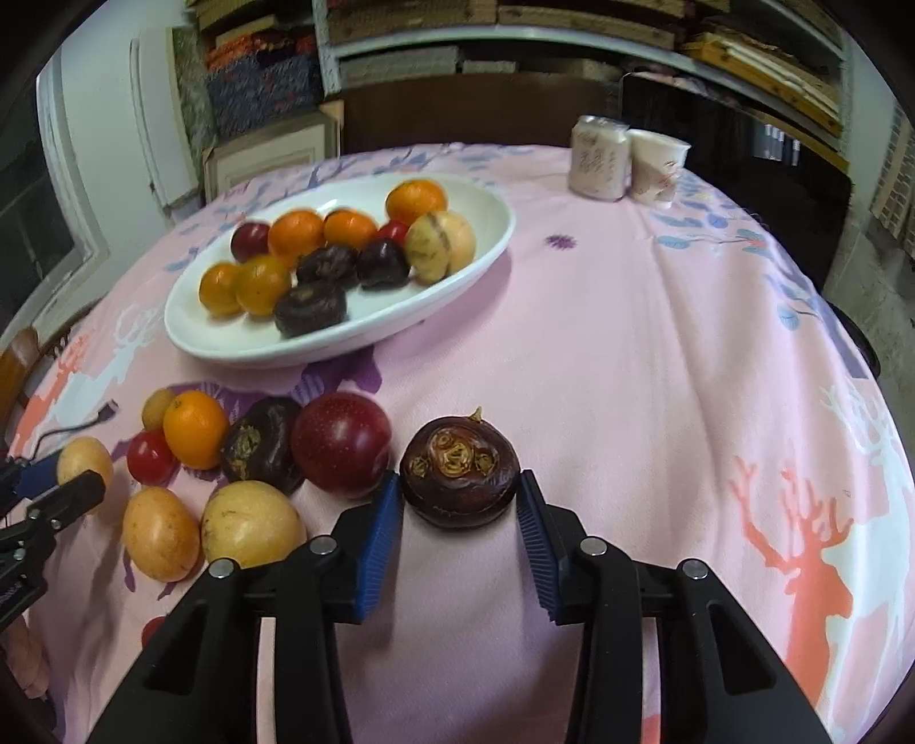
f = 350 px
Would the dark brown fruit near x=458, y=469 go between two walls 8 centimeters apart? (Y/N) Y
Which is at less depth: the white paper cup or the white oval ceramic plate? white oval ceramic plate
